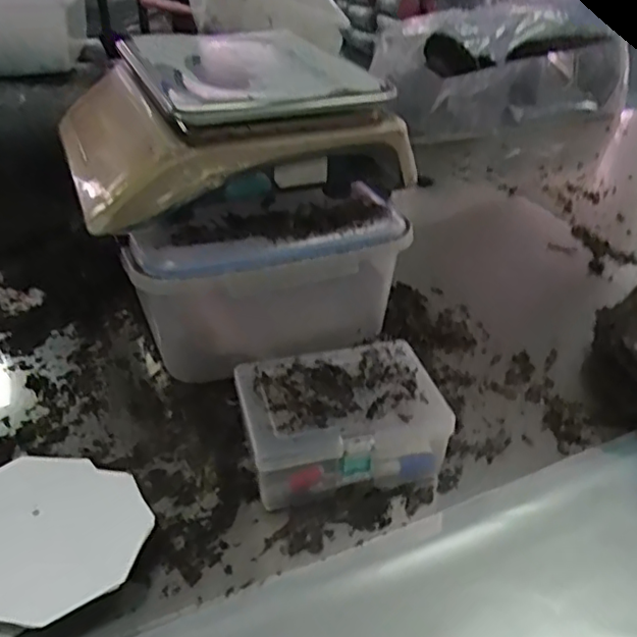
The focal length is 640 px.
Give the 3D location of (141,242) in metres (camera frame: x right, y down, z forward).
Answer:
(-0.176, -0.076, 0.640)

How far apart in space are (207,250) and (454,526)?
1.110 ft

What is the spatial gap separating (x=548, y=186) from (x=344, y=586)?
91.9 cm

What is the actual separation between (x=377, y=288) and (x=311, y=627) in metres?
0.366

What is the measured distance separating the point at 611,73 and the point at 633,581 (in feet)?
4.459

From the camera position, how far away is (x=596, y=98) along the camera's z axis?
1.539m

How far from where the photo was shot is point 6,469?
55.6 cm

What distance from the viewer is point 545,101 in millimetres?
1458

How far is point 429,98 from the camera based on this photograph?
1267 millimetres

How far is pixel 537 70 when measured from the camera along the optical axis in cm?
138.4

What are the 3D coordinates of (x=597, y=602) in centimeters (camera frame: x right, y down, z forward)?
(21.3, 21.7, 48.3)

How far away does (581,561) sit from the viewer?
508 mm

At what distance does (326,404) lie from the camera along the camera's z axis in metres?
0.567

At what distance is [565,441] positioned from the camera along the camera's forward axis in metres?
0.637

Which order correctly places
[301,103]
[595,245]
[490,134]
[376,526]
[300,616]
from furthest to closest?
[490,134] > [595,245] > [301,103] > [376,526] > [300,616]

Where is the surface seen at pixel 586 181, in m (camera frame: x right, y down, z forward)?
(0.503, -0.256, 1.200)

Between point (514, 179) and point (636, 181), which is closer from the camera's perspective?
point (636, 181)

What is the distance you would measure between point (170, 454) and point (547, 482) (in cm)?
35.5

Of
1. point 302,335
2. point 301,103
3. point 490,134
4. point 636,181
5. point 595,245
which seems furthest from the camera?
point 490,134

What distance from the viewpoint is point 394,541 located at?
1.759 ft

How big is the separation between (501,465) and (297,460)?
0.704 feet

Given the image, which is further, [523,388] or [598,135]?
[598,135]

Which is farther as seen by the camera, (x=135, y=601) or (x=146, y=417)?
(x=146, y=417)
